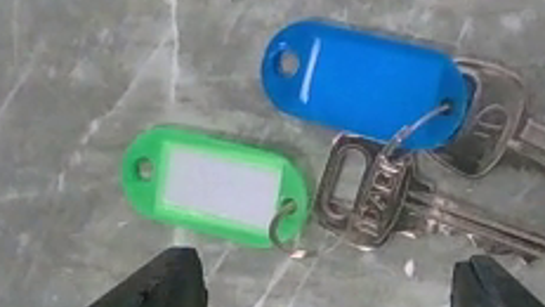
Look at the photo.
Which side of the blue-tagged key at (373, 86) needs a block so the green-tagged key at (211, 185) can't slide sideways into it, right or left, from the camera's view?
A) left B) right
A) left
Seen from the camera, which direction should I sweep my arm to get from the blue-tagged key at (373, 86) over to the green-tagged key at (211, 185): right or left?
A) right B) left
B) left
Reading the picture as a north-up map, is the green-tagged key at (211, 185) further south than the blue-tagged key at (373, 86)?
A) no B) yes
B) yes
